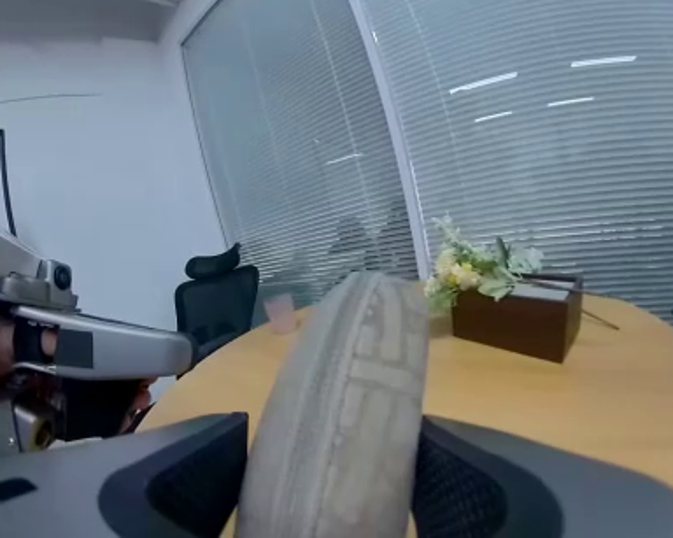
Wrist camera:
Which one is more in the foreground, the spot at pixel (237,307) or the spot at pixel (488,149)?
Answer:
The spot at pixel (488,149)
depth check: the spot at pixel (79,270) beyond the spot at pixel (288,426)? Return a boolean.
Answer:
True
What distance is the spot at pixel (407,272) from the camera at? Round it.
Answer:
37 inches
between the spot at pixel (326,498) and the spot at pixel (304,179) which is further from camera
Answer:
The spot at pixel (304,179)
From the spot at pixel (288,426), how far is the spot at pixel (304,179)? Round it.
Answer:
43 inches
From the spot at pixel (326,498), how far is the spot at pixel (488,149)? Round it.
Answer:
35 inches
